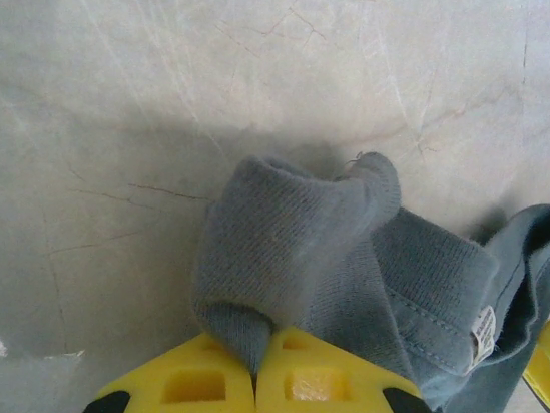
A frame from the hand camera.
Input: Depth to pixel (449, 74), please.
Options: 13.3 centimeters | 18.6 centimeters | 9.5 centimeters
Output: 13.3 centimeters
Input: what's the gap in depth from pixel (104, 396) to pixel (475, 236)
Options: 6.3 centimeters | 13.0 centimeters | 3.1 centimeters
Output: 13.0 centimeters
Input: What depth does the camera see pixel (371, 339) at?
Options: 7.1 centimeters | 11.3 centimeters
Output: 11.3 centimeters
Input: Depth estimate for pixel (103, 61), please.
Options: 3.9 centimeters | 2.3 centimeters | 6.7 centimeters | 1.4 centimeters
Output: 6.7 centimeters
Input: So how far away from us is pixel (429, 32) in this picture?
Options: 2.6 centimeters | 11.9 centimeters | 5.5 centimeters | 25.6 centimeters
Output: 11.9 centimeters
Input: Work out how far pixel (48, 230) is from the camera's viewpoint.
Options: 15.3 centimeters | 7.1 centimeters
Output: 7.1 centimeters
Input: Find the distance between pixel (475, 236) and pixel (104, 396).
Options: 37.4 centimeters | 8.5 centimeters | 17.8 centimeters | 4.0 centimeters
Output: 17.8 centimeters
